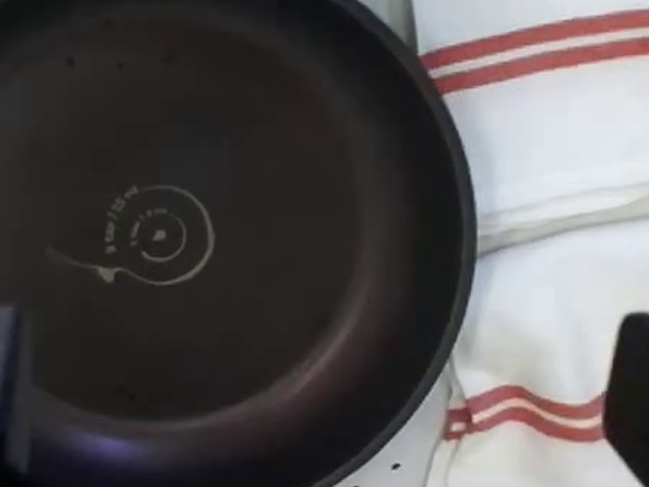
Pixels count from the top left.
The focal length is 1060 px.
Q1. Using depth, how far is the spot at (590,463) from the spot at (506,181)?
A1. Estimated: 166 millimeters.

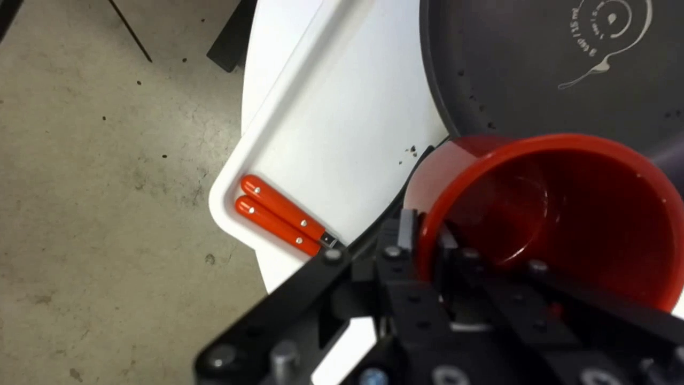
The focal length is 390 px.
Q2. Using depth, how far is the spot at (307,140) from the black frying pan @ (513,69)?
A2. Estimated: 178 millimeters.

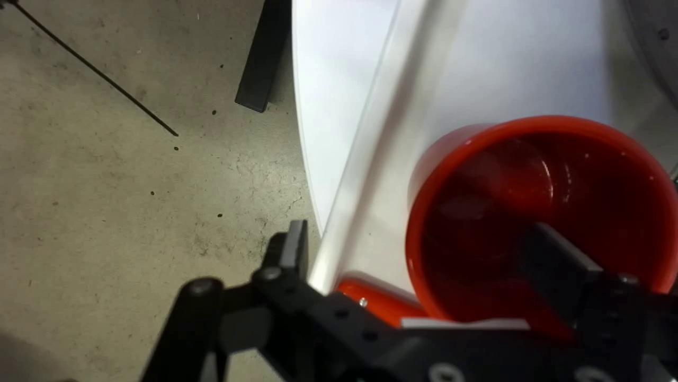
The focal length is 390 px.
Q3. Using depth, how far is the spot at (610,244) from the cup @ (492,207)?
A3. Estimated: 55 millimeters.

